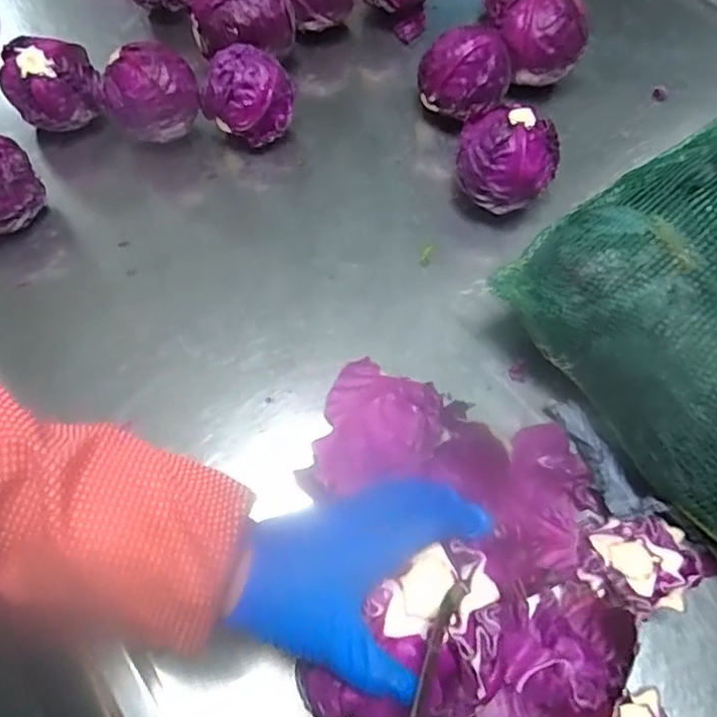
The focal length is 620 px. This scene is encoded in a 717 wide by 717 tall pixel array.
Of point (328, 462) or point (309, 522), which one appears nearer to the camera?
point (309, 522)

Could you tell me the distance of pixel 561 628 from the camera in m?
0.447

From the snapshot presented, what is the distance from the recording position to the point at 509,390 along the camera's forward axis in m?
0.593

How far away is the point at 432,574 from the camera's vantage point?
0.379 metres

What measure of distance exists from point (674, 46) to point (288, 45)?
53.9 cm

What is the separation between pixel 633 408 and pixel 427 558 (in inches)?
9.25

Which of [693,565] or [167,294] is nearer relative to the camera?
[693,565]

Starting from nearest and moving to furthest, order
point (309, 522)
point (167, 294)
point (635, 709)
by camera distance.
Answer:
point (309, 522), point (635, 709), point (167, 294)

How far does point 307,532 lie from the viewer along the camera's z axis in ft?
1.260

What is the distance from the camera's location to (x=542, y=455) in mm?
516

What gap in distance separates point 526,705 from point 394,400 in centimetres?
24.8

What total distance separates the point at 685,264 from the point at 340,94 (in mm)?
526

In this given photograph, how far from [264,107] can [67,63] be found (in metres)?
0.217

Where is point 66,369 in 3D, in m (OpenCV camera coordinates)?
(-0.277, 0.009, 0.594)

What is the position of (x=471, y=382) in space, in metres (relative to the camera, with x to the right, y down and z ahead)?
(0.109, 0.022, 0.600)

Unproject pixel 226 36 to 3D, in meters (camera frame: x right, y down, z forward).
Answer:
(-0.153, -0.371, 0.692)

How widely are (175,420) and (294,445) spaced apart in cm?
11.3

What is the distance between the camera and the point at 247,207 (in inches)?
27.47

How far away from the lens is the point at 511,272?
54.2cm

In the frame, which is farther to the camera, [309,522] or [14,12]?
[14,12]

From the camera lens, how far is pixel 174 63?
649mm

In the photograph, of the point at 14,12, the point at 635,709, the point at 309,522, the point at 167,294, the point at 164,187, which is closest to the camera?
the point at 309,522

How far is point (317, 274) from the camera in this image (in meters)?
0.651
